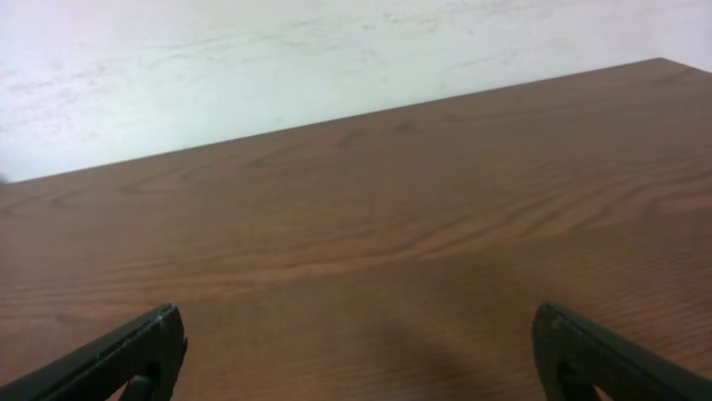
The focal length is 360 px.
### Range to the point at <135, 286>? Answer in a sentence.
The range from the camera to the point at <135, 286> is 0.357 metres.

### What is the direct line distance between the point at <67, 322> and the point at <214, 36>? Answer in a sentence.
In the real scene, the point at <67, 322> and the point at <214, 36> are separated by 0.415 metres, point to point.

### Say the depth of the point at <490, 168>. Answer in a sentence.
The point at <490, 168> appears at a camera distance of 0.419 metres.

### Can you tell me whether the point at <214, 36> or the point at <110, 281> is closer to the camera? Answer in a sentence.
Looking at the point at <214, 36> and the point at <110, 281>, the camera sits closer to the point at <110, 281>.

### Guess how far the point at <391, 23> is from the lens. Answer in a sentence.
Measured from the camera, the point at <391, 23> is 0.538 metres away.

